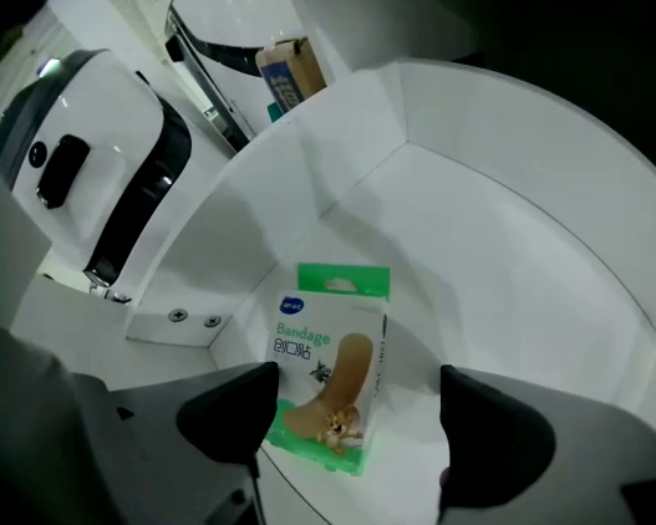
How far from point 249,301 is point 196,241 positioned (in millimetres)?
64

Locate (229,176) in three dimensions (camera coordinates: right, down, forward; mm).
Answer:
(-53, -46, 92)

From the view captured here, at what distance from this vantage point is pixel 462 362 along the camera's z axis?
0.08m

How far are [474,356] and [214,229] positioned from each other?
0.533ft

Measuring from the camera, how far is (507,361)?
6.7 cm

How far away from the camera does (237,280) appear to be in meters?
0.13

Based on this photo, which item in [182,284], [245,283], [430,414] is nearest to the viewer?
[430,414]

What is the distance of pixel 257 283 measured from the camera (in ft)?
0.48

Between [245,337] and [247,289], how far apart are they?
0.04 meters

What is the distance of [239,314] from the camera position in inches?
5.77

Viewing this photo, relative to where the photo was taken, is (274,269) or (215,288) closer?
(215,288)

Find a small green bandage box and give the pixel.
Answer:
[328, 370]

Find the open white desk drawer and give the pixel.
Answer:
(514, 239)

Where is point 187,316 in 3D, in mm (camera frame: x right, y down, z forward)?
(-105, 38, 122)

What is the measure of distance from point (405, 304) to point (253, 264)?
106mm

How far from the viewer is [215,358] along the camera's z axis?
5.68 inches

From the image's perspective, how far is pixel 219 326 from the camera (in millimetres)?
148

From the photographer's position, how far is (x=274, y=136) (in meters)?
0.09

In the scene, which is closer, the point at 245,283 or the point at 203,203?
the point at 203,203
